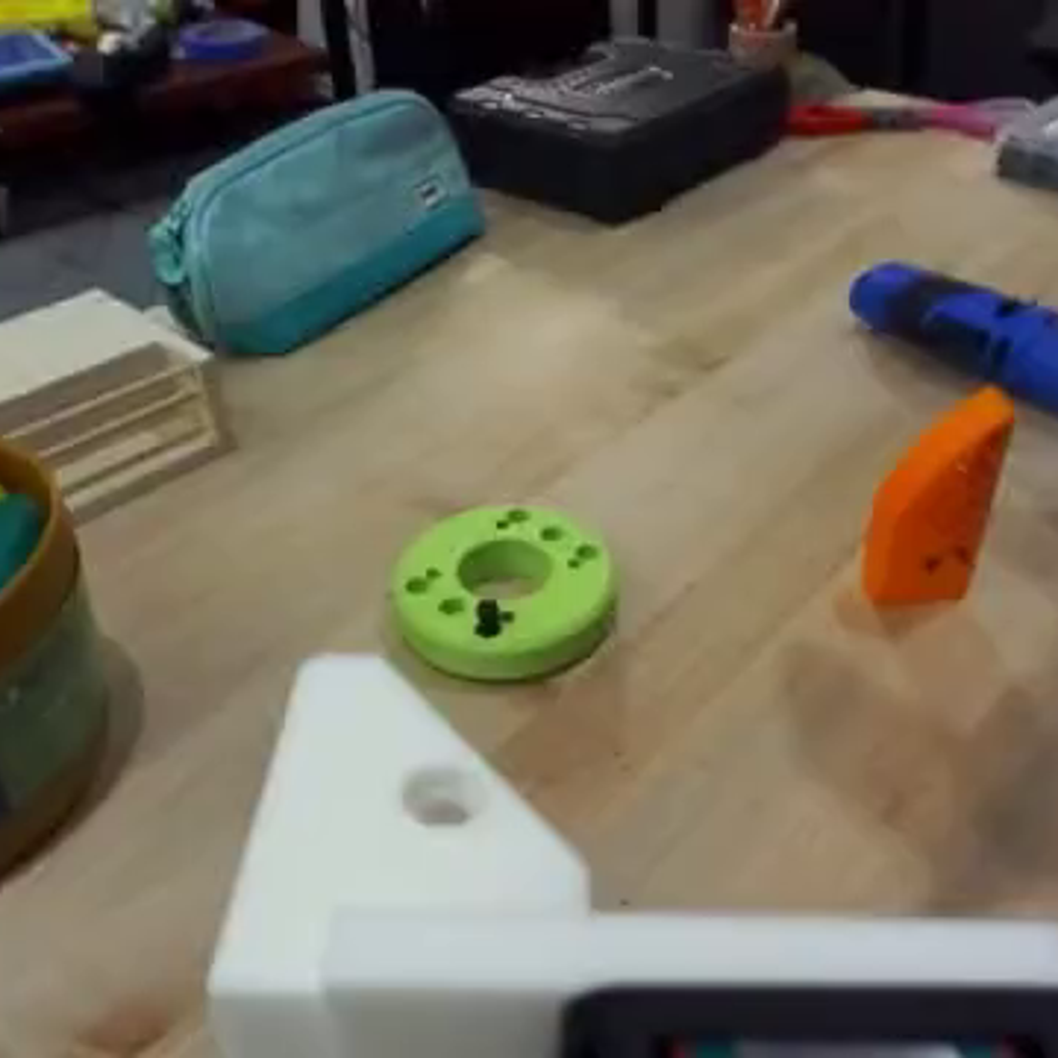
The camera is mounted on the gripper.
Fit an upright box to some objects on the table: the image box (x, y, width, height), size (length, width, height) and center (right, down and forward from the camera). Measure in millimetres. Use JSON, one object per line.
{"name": "green round disc", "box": [391, 505, 226, 177], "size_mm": [84, 82, 25], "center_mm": [-10, 26, 422]}

